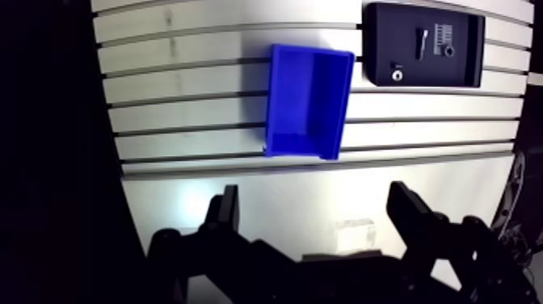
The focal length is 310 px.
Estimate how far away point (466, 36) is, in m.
0.408
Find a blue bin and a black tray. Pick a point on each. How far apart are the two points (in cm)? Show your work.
Blue bin: at (312, 69), depth ≈ 43.9 cm
Black tray: at (397, 23), depth ≈ 40.4 cm
Difference in the image plane ≈ 15.0 cm
Depth difference = 43.9 - 40.4 = 3.5 cm
Distance = √(difference in the image plane² + depth difference²) = √(15.0² + 3.5²) = 15.4 cm
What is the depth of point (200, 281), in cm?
61.5
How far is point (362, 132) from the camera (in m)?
0.487
